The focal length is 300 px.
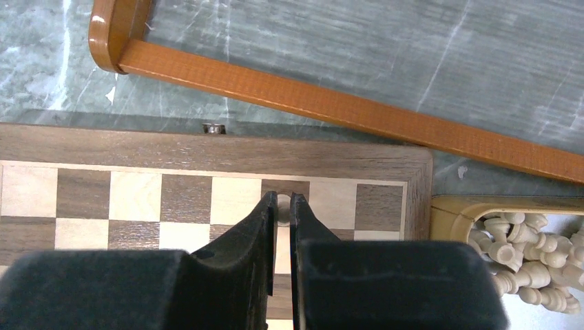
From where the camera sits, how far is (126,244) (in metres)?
0.183

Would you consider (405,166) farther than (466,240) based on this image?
Yes

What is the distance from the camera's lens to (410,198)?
0.197 metres

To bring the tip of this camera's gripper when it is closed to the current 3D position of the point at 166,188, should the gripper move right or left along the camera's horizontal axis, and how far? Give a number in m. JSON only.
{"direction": "left", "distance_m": 0.075}

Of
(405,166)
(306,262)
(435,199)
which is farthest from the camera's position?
(435,199)

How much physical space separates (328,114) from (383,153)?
4.4 centimetres

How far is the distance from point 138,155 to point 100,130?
0.027 m

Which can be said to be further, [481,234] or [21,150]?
[481,234]

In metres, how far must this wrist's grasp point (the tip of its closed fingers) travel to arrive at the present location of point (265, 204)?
0.024

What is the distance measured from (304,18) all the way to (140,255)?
21.3cm

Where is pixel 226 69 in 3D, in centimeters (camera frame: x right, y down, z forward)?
(-4.4, -5.9, 18.6)

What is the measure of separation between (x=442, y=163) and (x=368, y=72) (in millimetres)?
88

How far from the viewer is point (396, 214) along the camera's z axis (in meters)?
0.196

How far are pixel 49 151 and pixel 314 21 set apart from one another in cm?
19.1

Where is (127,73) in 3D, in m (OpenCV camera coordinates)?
(-0.109, -0.057, 0.190)

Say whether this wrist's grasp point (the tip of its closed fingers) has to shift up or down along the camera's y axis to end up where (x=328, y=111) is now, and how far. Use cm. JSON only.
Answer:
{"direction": "up", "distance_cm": 5.2}

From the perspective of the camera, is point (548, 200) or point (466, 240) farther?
point (548, 200)

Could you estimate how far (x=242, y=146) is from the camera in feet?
0.615

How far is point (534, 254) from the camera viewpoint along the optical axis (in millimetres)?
211

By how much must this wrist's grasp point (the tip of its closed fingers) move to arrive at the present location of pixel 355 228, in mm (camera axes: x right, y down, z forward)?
(43, 24, 45)

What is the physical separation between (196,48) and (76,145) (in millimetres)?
98

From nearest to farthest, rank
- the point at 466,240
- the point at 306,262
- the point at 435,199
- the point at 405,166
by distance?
1. the point at 306,262
2. the point at 466,240
3. the point at 405,166
4. the point at 435,199

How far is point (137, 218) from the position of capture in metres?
0.183

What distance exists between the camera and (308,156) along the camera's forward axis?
19.1cm

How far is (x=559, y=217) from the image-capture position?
232 mm

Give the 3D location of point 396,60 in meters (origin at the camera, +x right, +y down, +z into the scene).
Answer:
(0.073, -0.076, 0.219)

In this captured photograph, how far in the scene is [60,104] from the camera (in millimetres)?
201
